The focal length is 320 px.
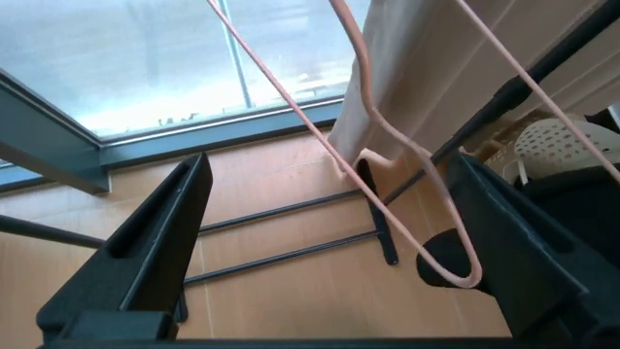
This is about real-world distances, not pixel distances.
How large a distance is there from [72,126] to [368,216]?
1.037 metres

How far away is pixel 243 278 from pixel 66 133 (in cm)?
72.5

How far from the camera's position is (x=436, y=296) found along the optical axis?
1.080 metres

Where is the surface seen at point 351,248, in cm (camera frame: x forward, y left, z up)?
(111.8, -14.6, -26.0)

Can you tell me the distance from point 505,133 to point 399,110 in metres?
0.449

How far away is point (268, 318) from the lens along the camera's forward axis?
103.5cm

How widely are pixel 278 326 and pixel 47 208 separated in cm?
93.6

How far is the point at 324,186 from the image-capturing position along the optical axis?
119.1 centimetres

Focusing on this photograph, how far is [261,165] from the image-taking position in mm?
1211

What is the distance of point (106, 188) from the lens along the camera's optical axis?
1130 mm

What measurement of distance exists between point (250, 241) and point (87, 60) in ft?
2.427

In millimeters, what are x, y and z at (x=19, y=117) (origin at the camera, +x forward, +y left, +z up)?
(784, 730, 144)

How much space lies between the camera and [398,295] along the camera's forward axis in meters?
1.076

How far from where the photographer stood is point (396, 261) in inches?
42.85

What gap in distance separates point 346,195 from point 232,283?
0.503 metres

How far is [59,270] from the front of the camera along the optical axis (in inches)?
41.73

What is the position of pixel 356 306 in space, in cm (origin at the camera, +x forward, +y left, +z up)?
(105.8, -15.5, -44.3)

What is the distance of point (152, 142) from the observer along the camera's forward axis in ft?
3.891
